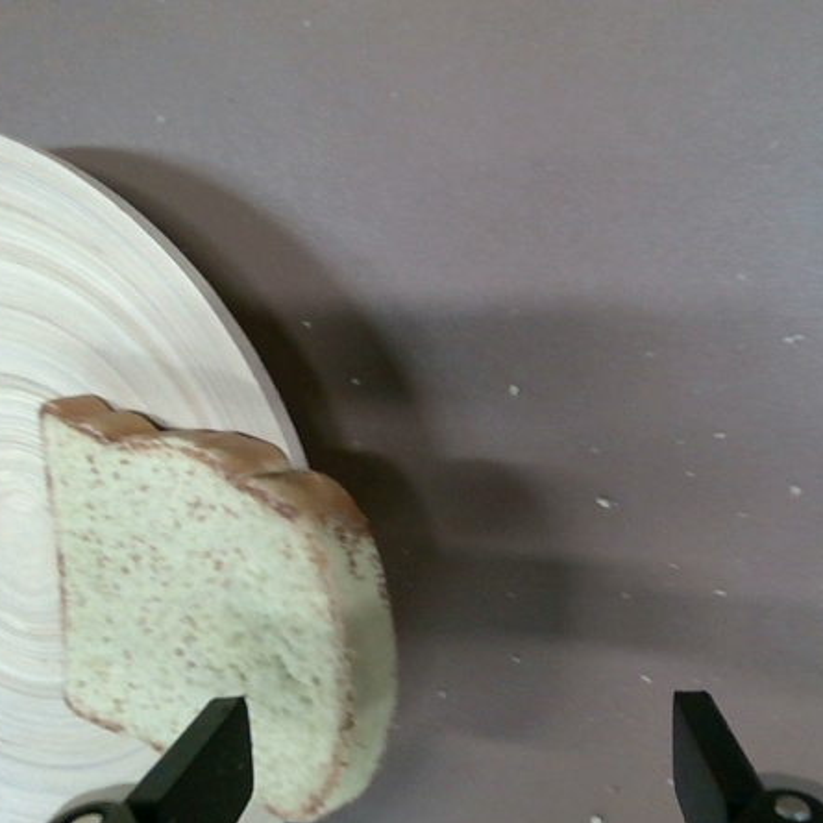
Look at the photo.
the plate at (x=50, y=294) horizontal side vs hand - left
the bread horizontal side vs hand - left
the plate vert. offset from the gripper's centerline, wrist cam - up 101 mm
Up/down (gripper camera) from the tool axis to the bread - up
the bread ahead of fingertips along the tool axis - 31 mm
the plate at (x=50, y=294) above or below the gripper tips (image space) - above
